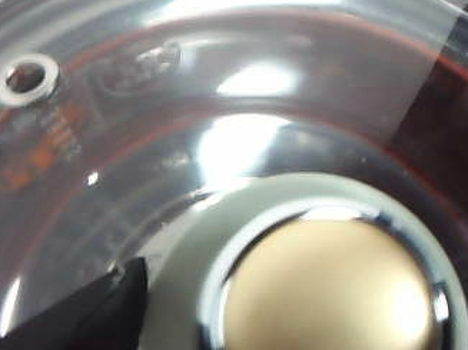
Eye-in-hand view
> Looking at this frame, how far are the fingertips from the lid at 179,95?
10.7 cm
